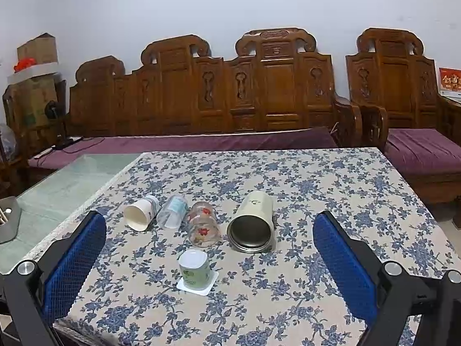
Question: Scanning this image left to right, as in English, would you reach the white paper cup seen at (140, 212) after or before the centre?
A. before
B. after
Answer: A.

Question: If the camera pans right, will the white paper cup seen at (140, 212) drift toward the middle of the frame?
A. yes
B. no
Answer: B.

